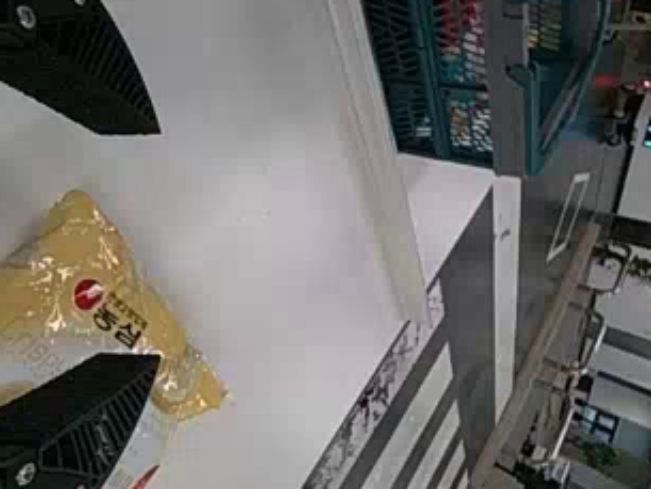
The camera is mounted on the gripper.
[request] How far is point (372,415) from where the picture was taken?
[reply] 2.69 m
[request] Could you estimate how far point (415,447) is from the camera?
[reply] 3.53 m
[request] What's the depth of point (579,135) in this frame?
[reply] 5.14 m
